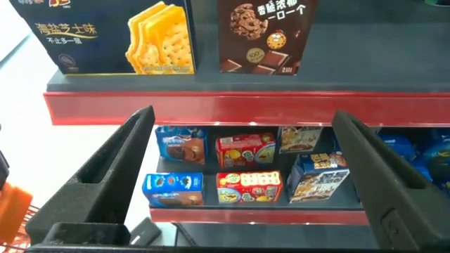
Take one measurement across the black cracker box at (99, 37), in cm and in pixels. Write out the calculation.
Real span ~ 16.4 cm
Opposite edges: (36, 37), (190, 37)
Span in pixels = 190 - 36 = 154 px
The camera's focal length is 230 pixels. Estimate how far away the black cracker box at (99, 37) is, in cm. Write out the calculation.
Depth = focal length * real span / span in pixels = 230 * 16.4 / 154 = 24.5 cm
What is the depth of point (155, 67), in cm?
26.8
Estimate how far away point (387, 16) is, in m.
0.350
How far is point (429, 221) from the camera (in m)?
0.067
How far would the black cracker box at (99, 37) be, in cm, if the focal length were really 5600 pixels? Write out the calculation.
Depth = focal length * real span / span in pixels = 5600 * 16.4 / 154 = 596.4 cm
